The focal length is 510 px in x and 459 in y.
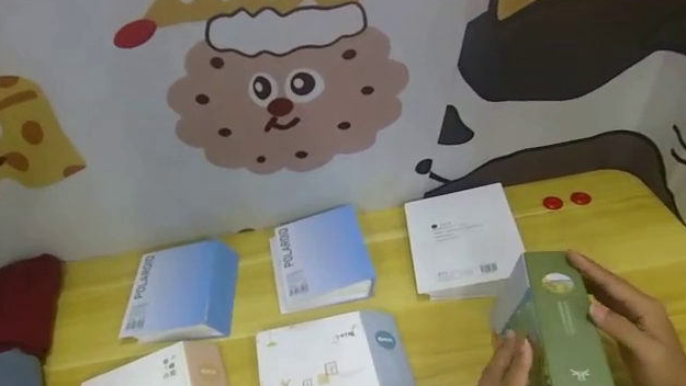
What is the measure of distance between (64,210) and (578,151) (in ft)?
2.362

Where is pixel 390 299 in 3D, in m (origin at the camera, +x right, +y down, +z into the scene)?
(0.061, 0.152, 0.649)

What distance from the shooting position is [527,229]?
2.479 feet

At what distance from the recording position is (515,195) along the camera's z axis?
31.52 inches

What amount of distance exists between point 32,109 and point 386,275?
1.527ft

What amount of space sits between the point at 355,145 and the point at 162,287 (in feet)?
1.066

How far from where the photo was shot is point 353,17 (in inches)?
21.01

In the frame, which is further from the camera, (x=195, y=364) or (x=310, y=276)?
(x=310, y=276)

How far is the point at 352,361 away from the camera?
55.5 centimetres

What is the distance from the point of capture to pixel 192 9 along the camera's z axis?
0.495 metres

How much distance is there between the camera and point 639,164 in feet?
2.583

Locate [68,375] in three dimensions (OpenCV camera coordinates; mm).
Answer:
(-331, 242, 585)

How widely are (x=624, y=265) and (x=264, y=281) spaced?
1.584 ft

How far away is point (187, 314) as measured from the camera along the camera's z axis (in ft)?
2.029

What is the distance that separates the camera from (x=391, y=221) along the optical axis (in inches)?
30.84

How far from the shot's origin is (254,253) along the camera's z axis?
0.736 meters

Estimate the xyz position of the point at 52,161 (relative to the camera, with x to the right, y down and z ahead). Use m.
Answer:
(-0.332, -0.039, 0.586)

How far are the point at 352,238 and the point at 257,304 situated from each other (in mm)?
161

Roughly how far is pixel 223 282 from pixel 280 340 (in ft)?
0.443
